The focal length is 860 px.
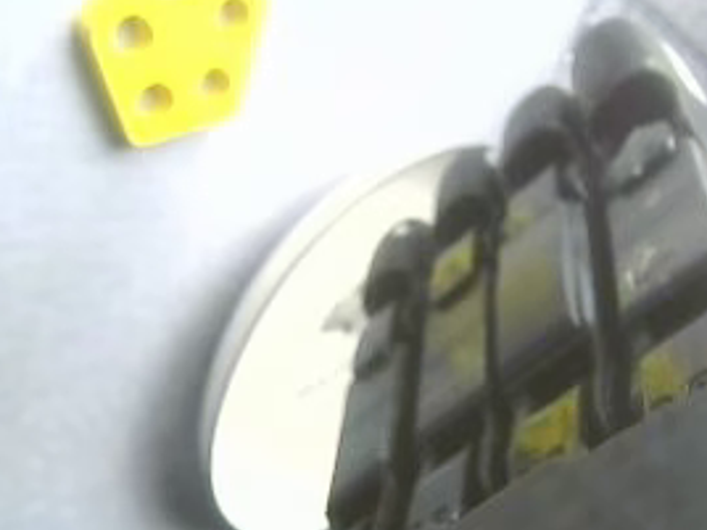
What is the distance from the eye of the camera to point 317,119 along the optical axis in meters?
0.30

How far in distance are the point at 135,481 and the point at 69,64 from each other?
0.513ft

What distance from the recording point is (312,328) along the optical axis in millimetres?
342

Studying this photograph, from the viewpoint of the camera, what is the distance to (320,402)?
1.201ft

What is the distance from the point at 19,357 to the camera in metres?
0.25

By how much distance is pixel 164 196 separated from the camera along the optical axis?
267 millimetres

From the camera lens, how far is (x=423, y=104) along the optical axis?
1.112ft

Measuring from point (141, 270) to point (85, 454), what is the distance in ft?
0.23

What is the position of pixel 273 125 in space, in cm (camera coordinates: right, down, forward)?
(-2.5, -4.4, 28.8)

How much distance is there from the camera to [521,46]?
0.37m

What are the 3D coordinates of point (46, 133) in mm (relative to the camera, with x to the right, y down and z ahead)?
(-78, -33, 231)

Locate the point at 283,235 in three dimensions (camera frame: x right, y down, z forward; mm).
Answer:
(-25, -10, 314)

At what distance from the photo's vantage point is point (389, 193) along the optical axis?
315mm

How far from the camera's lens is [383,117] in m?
0.33
